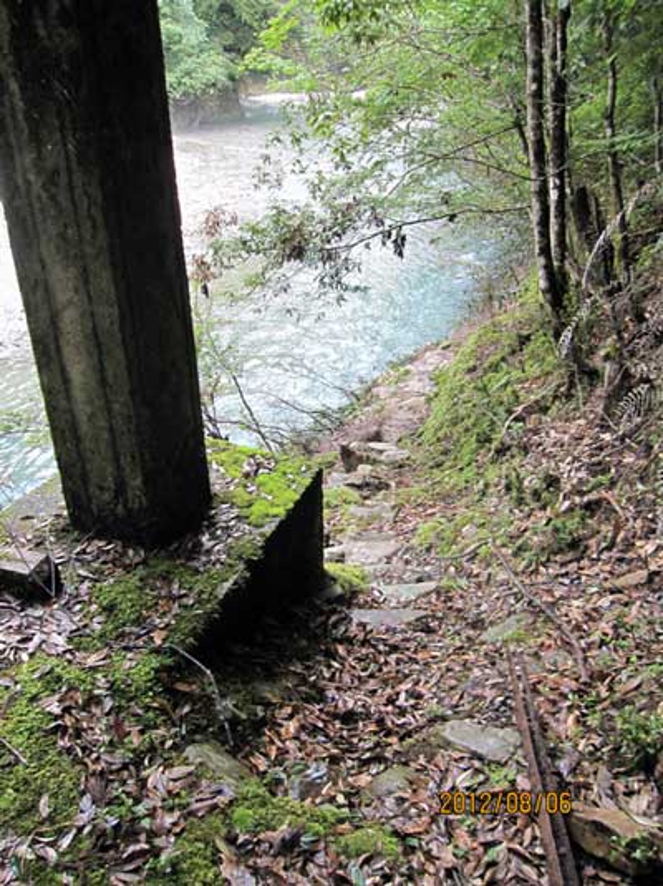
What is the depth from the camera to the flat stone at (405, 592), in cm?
403.5
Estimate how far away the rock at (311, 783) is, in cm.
216.4
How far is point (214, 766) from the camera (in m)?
2.059
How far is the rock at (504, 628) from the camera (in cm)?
325.8
